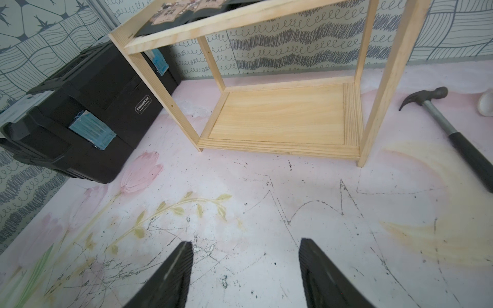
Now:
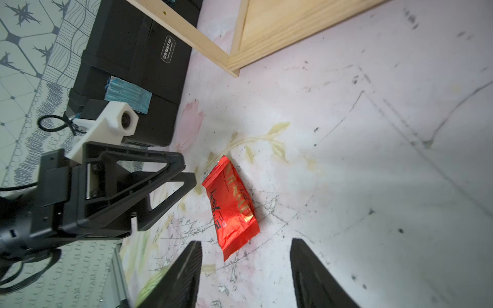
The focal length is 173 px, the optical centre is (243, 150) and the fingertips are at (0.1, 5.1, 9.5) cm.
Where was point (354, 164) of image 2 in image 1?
[261, 227]
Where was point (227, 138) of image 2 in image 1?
[181, 194]
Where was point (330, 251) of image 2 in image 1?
[242, 278]
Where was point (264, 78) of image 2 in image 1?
[220, 161]
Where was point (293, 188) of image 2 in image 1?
[227, 238]
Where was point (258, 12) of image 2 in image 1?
[225, 122]
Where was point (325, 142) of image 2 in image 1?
[249, 212]
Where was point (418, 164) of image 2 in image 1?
[284, 231]
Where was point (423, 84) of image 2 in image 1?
[290, 195]
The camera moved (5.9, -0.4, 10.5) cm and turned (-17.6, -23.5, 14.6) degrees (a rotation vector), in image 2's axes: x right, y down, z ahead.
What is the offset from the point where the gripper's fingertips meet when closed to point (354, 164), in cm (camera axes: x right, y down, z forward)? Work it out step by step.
Match in image 1: (261, 227)
Lens distortion: small
Without the rotation = (261, 227) rotated by (17.6, 23.5, -14.6) degrees = (350, 159)
Parallax in y = 159 − 164 = -5 px, too small to triangulate
Depth by eye ≈ 13.1 cm
Right of the camera = (x − centre x) × depth / focal length = (354 − 243) × 13.1 / 173 = 8.4 cm
Down from the camera = (y − centre y) × depth / focal length = (164 − 150) × 13.1 / 173 = 1.1 cm
From the fingertips = (right, down, depth) − fingertips = (8.4, 1.1, 13.1) − (0.1, 5.1, 9.5) = (8.3, -4.0, 3.6) cm
Between the fingers? no
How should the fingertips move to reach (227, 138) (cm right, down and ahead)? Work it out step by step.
Match in image 1: (181, 194)
Lens distortion: small
Without the rotation = (181, 194) rotated by (17.6, 23.5, -14.6) degrees = (260, 143)
Parallax in x = 260 − 227 = 33 px
Pixels from centre = 260 − 243 = 17 px
Depth = (focal length × move right − pixels from centre × move ahead) / parallax = (173 × 5.9 − 17 × 10.5) / 33 = (1020.7 − 178.5) / 33 = 842.2 / 33 = 25.5 cm
Right of the camera ≈ -2.5 cm
Down from the camera ≈ -1.6 cm
From the fingertips = (right, down, depth) − fingertips = (-2.5, -1.6, 25.5) − (0.1, 5.1, 9.5) = (-2.6, -6.7, 16.0) cm
Between the fingers? no
